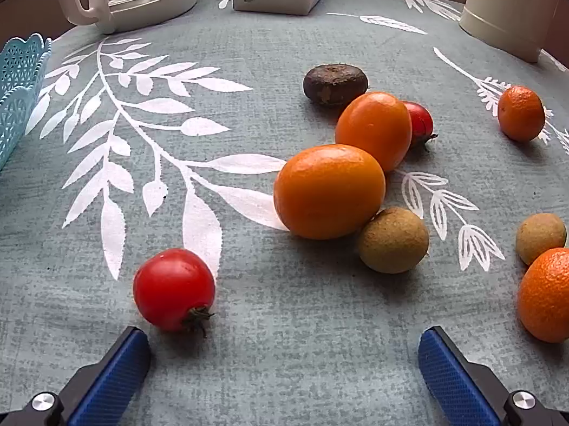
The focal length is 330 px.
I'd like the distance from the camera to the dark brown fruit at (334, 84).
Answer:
Relative to the camera, the dark brown fruit at (334, 84) sits at a depth of 17.7 cm.
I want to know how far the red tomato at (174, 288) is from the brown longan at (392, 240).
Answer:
The Euclidean distance from the red tomato at (174, 288) to the brown longan at (392, 240) measures 7.7 cm.
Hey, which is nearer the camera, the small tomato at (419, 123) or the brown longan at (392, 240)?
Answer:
Between the brown longan at (392, 240) and the small tomato at (419, 123), the nearer to the camera turns out to be the brown longan.
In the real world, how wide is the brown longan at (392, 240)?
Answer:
The physical width of the brown longan at (392, 240) comes out to 2.4 cm.
